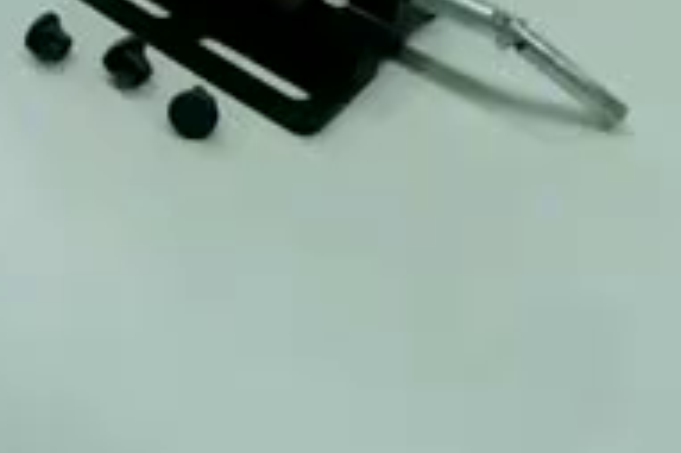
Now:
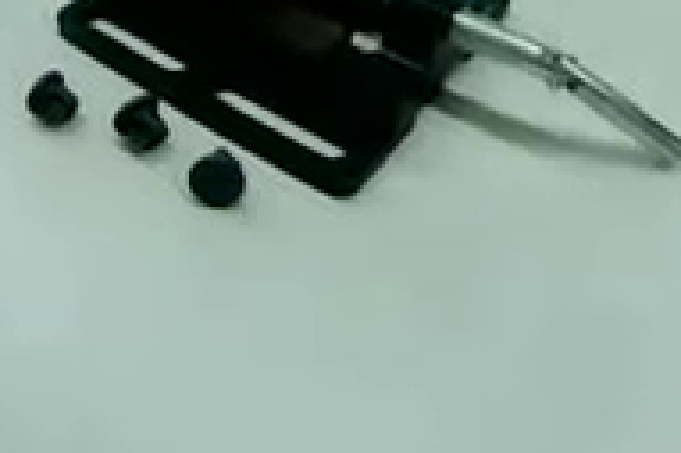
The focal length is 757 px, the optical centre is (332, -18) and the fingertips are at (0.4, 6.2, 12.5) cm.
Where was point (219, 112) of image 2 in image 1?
[199, 55]
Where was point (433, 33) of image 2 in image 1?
out of view
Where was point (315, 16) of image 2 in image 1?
out of view
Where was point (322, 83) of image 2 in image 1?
[294, 34]
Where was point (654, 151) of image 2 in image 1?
[597, 113]
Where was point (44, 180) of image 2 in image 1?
[37, 113]
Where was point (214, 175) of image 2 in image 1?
[191, 109]
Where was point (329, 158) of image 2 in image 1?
[296, 100]
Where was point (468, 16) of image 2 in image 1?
out of view
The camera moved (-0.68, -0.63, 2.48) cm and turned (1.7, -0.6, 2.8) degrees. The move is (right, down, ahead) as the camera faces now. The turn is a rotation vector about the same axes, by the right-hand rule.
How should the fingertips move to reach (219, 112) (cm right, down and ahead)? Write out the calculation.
In image 1: (199, 55)
Lens distortion: small
Corrected for the turn = (199, 55) rotated by (-1.7, 0.6, -2.8) degrees = (211, 84)
Disparity in y = 84 - 112 = -28 px
Pixels from centre = 84 - (-18) = 102 px
Depth = (focal length * move down - pixels from centre * move ahead) / disparity = (757 * (-0.63) - 102 * 2.48) / (-28) = (-476.91 - 252.96) / (-28) = -729.87 / (-28) = 26.1 cm
Right of the camera ~ -4.0 cm
Down from the camera ~ 4.6 cm
From the fingertips = (right, down, depth) - fingertips = (-4.0, 4.6, 26.1) - (0.4, 6.2, 12.5) = (-4.4, -1.6, 13.6) cm
Would the fingertips close on that exact spot? no
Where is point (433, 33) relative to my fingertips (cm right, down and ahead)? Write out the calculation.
In image 1: out of view, so can't triangulate
Depth ~ 26.3 cm
Right of the camera = (x - centre x) * depth / focal length = (433 - 332) * 26.3 / 757 = 3.5 cm
Down from the camera = (y - centre y) * depth / focal length = (33 - (-18)) * 26.3 / 757 = 1.8 cm
From the fingertips = (right, down, depth) - fingertips = (3.5, 1.8, 26.3) - (0.4, 6.2, 12.5) = (3.1, -4.4, 13.8) cm
Would the fingertips close on that exact spot? no
